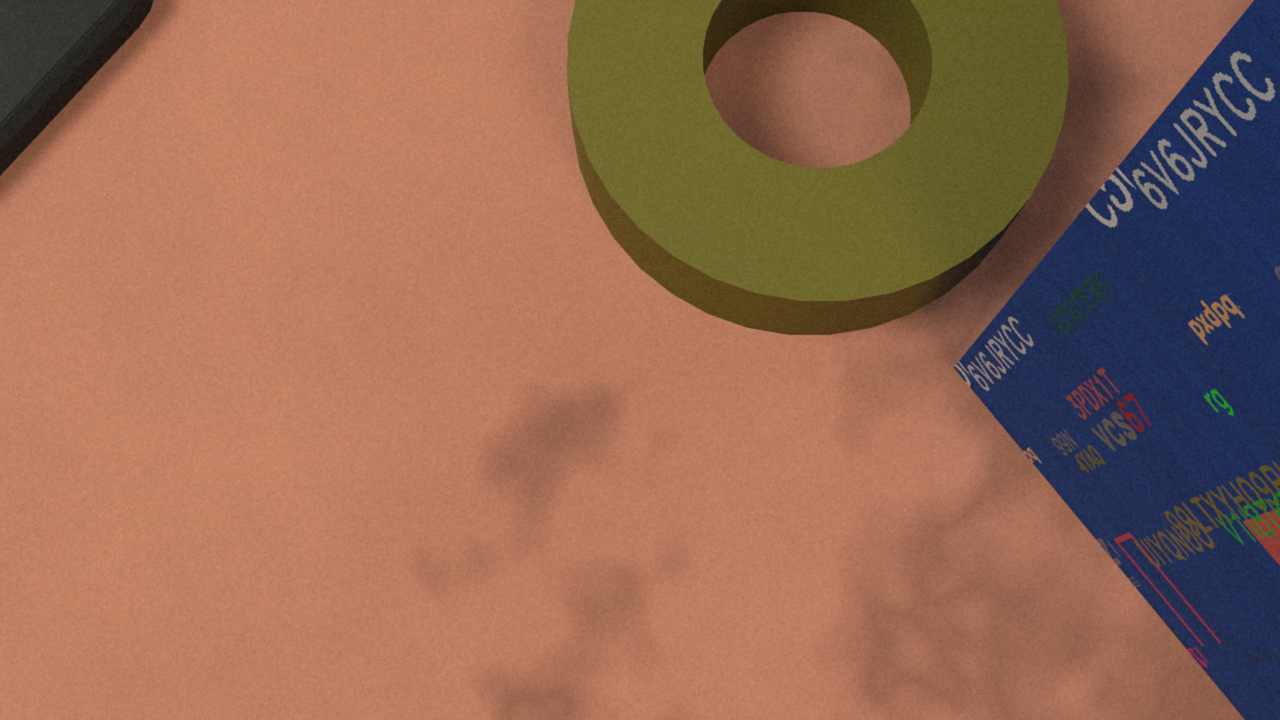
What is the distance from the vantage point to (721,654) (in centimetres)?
23.3

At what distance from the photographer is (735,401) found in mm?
241

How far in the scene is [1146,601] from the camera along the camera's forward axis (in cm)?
23.5

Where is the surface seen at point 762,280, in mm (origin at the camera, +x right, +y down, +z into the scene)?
(17, -11, 226)

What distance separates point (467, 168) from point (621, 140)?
0.099 feet

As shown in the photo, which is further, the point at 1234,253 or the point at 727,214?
the point at 727,214

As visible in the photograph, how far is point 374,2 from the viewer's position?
256mm

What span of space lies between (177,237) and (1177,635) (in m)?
0.154

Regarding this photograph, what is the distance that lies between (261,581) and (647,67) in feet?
0.296

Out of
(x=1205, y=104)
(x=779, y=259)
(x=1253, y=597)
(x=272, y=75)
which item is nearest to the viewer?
(x=1205, y=104)

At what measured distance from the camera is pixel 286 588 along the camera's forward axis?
0.772 feet

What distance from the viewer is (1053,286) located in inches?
7.50

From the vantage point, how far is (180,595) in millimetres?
235

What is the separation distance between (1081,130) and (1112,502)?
0.062m

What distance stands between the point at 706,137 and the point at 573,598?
2.63 inches

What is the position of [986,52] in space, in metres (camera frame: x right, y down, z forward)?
(0.048, -0.043, 0.233)

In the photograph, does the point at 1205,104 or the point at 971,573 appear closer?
the point at 1205,104

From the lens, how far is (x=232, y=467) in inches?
9.42

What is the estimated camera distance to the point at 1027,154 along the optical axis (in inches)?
9.05

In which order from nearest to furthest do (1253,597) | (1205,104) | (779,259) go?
(1205,104) → (1253,597) → (779,259)

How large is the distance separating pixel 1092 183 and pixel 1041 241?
1.2cm

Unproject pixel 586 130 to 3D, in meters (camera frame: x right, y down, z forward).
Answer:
(-0.007, -0.032, 0.231)

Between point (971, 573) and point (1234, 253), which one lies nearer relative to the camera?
point (1234, 253)
